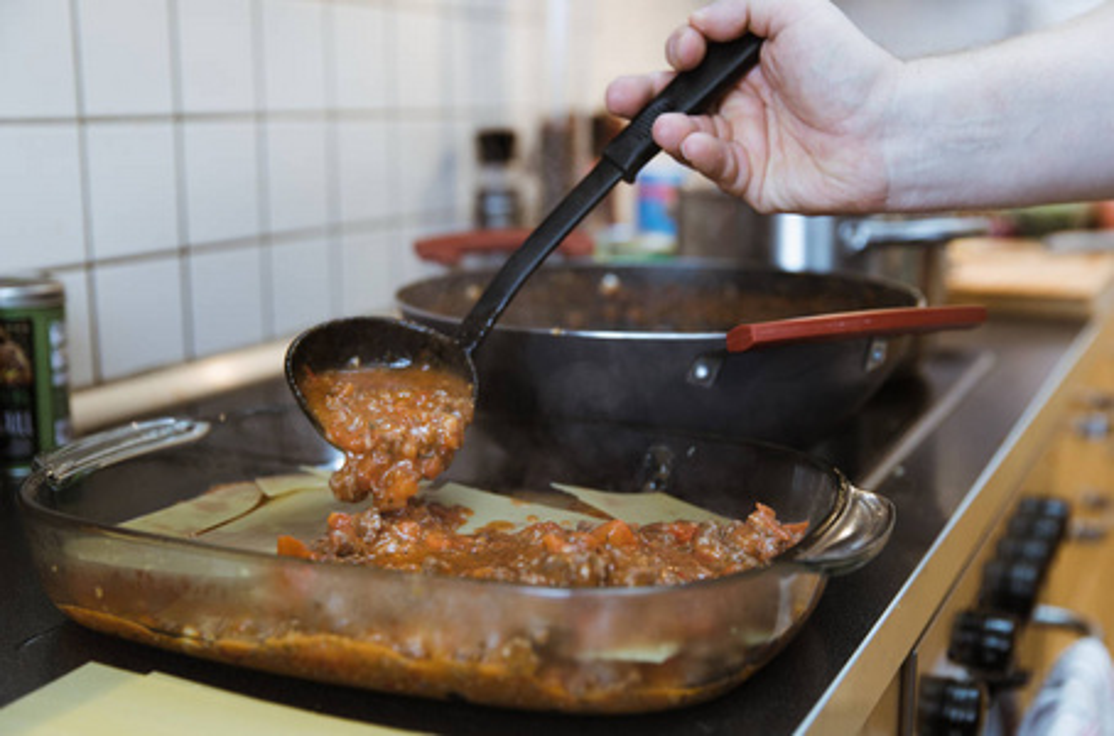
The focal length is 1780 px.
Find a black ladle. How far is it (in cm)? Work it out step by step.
Pixel: (528, 256)
Opposite edges: (307, 413), (759, 50)
Apparent size = sqrt((759 - 307)^2 + (413 - 50)^2) = 580 px
Real size: about 29.1 cm
Distance from the camera = focal length * real size / apparent size = 1780 * 29.1 / 580 = 89.3 cm
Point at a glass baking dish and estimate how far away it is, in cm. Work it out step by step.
Pixel: (425, 604)
Opposite edges: (35, 545), (867, 560)
Apparent size = sqrt((867 - 35)^2 + (560 - 545)^2) = 832 px
Real size: about 32.8 cm
Distance from the camera = focal length * real size / apparent size = 1780 * 32.8 / 832 = 70.2 cm
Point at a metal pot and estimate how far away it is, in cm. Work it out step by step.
Pixel: (673, 347)
Opposite edges: (403, 312), (968, 322)
Apparent size = sqrt((968 - 403)^2 + (322 - 312)^2) = 565 px
Real size: about 29.6 cm
Distance from the camera = focal length * real size / apparent size = 1780 * 29.6 / 565 = 93.3 cm
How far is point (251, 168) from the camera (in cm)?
121.3
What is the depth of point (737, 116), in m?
0.98
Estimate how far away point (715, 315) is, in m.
1.14
